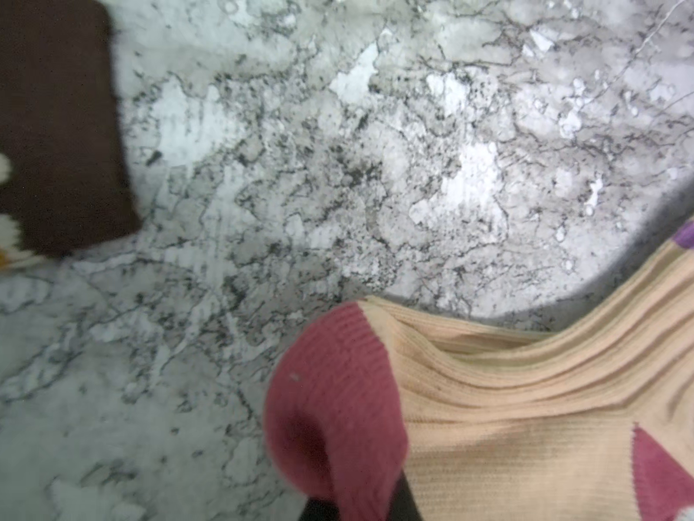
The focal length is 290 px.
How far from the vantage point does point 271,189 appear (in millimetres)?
101

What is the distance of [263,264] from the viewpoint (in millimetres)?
98

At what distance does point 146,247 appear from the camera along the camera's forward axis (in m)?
0.092

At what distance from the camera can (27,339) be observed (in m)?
0.084

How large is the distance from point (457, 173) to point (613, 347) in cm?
9.4

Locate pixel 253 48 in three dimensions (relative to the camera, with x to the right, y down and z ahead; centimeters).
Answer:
(-3.2, -6.8, 10.2)

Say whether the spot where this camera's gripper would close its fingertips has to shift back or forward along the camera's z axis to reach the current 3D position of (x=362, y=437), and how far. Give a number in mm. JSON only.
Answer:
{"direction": "back", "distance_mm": 21}

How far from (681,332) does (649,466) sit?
0.056 m

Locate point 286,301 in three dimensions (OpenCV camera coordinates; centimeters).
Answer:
(-2.0, 1.3, 9.9)

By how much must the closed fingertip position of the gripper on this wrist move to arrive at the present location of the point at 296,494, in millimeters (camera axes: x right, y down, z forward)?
(-19, 20, 1)

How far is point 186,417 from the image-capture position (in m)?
0.091

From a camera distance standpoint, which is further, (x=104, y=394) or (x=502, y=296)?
(x=502, y=296)

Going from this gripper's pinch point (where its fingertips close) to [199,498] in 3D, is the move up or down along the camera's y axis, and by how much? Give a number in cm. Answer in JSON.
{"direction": "down", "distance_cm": 1.7}

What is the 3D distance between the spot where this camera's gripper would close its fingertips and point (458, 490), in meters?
0.046

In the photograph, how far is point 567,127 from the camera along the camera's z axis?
12.8 cm

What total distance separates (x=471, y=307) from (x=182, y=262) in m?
0.104

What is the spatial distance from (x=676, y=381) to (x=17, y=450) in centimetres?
24.0

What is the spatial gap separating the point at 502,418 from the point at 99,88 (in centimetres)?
16.9

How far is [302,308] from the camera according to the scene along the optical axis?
10.0 cm

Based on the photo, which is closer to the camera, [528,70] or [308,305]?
[308,305]

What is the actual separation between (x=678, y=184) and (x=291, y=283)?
0.190m

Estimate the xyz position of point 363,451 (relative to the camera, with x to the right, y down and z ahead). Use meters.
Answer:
(0.004, 0.044, 0.071)

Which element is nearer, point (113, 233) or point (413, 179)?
point (113, 233)

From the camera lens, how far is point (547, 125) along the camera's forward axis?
0.412 ft

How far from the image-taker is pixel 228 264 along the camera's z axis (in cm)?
9.6
